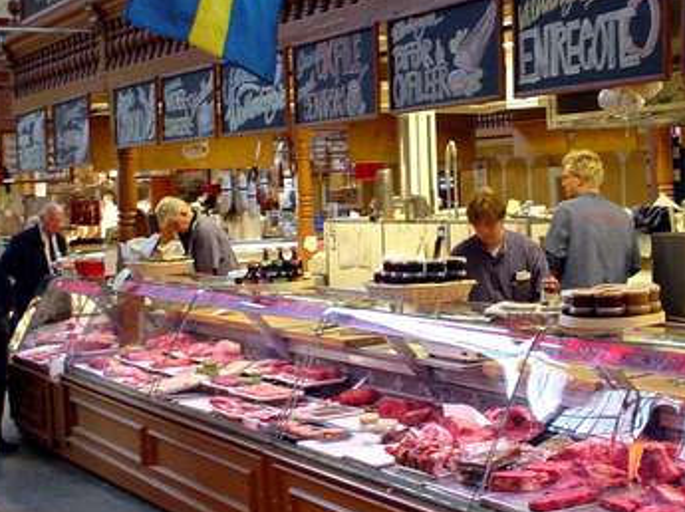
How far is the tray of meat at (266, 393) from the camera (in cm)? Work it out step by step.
Opposite edges: (226, 387), (297, 401)
Actual size ≈ 37.0 cm
Size in the image = √((297 - 226)² + (401 - 387)²) = 72 px
Focal length ≈ 1160 px
Distance = focal length · actual size / size in the image = 1160 · 37.0 / 72 = 596.1 cm
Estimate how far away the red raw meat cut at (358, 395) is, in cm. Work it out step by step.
Opposite edges: (335, 399), (381, 395)
Actual size ≈ 22.7 cm
Size in the image = √((381 - 335)² + (399 - 395)²) = 46 px
Distance = focal length · actual size / size in the image = 1160 · 22.7 / 46 = 572.4 cm
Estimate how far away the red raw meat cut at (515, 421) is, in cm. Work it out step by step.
Opposite edges: (489, 427), (544, 427)
Actual size ≈ 22.0 cm
Size in the image = 544 - 489 = 55 px
Distance = focal length · actual size / size in the image = 1160 · 22.0 / 55 = 464.0 cm
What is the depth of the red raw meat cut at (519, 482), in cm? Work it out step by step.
Opposite edges: (489, 481), (549, 481)
Actual size ≈ 21.8 cm
Size in the image = 549 - 489 = 60 px
Distance = focal length · actual size / size in the image = 1160 · 21.8 / 60 = 421.5 cm
